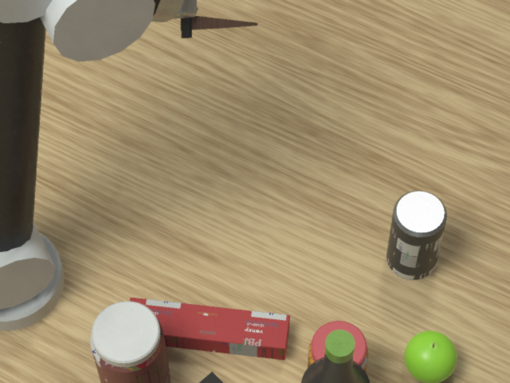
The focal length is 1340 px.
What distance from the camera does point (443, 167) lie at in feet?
5.971

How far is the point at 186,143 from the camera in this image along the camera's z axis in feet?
6.052

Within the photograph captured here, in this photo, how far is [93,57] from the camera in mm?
1308

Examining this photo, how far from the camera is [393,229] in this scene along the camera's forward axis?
1662mm

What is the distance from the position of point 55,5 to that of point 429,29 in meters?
0.827

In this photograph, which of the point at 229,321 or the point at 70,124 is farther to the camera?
the point at 70,124

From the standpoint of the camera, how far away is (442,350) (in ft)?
5.303

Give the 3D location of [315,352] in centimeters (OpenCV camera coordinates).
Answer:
(7.1, 18.8, 156.6)

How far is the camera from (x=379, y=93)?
1.884 meters

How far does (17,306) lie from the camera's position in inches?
66.12

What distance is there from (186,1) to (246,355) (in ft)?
1.650

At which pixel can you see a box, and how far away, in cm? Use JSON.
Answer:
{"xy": [221, 329], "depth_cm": 166.0}

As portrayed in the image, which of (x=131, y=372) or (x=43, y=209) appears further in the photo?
(x=43, y=209)

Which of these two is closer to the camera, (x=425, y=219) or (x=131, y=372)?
(x=131, y=372)

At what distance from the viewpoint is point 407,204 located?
1648 mm

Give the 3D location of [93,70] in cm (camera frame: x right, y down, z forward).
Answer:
(-23.0, -17.2, 191.1)

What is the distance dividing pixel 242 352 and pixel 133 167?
0.317m

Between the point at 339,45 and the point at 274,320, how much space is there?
0.464m
